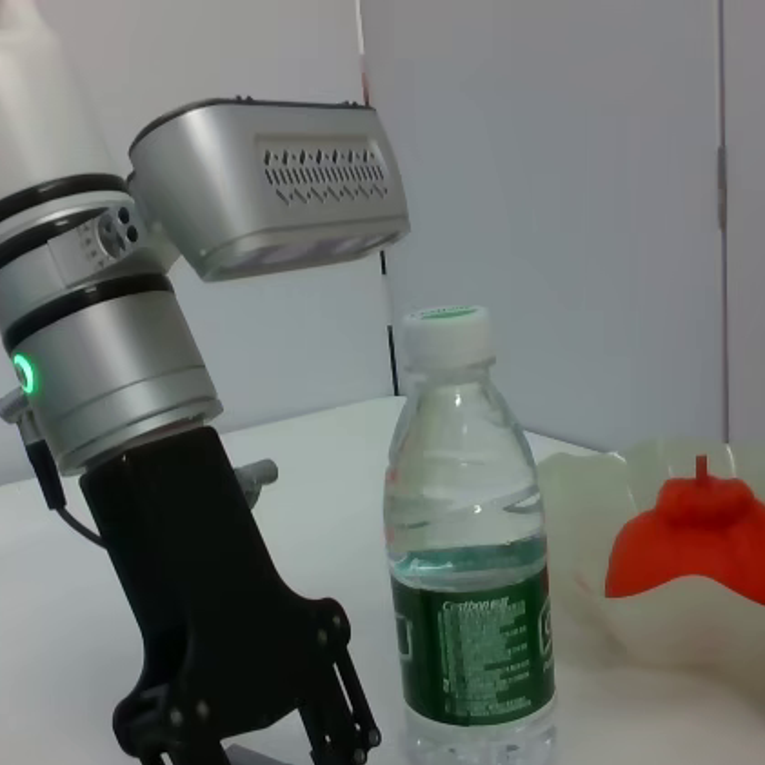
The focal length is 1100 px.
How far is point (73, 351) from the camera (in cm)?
33.8
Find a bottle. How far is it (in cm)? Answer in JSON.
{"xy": [464, 500], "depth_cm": 39.5}
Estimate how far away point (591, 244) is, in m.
0.778
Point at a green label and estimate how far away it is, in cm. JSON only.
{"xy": [475, 649], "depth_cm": 40.6}
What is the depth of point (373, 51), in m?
0.962
